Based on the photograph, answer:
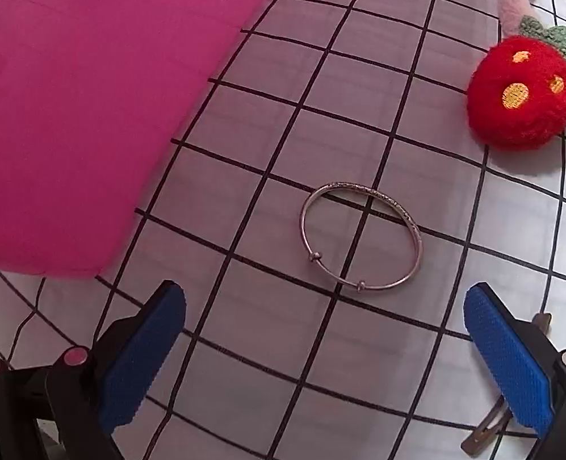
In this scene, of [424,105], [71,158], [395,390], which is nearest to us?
[71,158]

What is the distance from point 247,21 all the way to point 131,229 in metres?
0.135

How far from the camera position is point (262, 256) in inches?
5.82

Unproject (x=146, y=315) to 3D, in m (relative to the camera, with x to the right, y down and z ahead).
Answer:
(-0.039, 0.025, 0.093)

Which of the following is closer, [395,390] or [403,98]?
[395,390]

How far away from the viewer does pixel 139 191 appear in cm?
15.5

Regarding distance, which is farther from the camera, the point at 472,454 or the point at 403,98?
the point at 403,98

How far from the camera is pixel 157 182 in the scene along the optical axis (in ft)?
0.531

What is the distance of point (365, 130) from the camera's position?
15.6 centimetres

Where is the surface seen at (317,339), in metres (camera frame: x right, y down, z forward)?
(0.013, 0.045, 0.137)

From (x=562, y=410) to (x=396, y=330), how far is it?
8.7 centimetres

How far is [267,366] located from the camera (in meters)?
0.137

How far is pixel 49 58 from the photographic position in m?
0.070

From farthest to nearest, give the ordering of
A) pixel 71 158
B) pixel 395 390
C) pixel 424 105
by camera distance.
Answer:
pixel 424 105 → pixel 395 390 → pixel 71 158

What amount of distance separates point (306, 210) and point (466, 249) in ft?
0.238

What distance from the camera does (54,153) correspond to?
0.295 feet

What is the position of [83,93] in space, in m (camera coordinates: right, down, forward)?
(-0.064, -0.040, 0.090)

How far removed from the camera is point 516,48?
0.123m

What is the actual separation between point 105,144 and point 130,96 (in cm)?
2.0

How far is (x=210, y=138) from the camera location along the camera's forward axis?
165 millimetres

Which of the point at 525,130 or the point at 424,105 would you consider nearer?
the point at 525,130

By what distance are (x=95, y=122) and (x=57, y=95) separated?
2.3cm

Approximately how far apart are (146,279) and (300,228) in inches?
2.95
